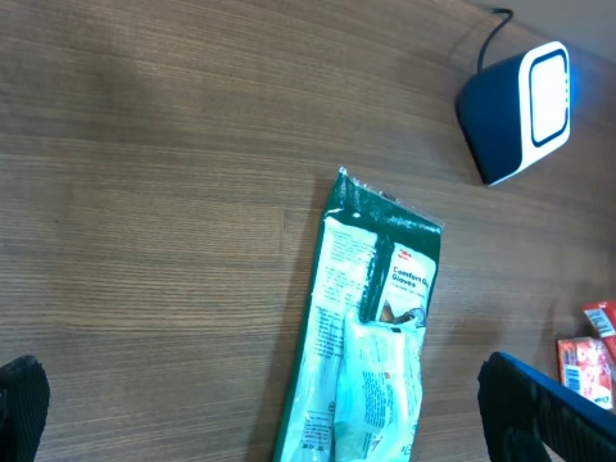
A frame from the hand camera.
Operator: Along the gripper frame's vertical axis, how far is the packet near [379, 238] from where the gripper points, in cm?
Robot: 9.6 centimeters down
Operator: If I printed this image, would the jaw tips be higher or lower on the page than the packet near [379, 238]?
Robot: lower
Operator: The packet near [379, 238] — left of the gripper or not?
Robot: no
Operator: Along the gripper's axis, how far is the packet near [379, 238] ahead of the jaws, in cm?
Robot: 26.0 centimeters
